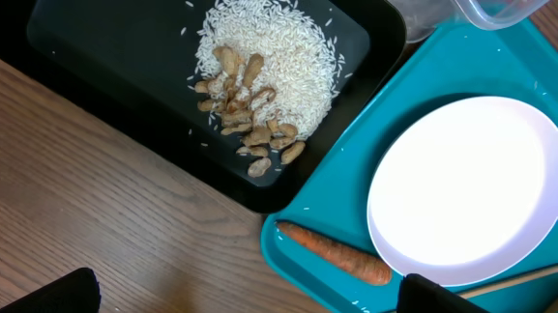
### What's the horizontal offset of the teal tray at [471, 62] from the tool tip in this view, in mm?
Right by 194 mm

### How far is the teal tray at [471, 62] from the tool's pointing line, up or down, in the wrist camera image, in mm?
Up by 41 mm

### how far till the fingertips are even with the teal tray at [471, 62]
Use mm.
Around 218 mm

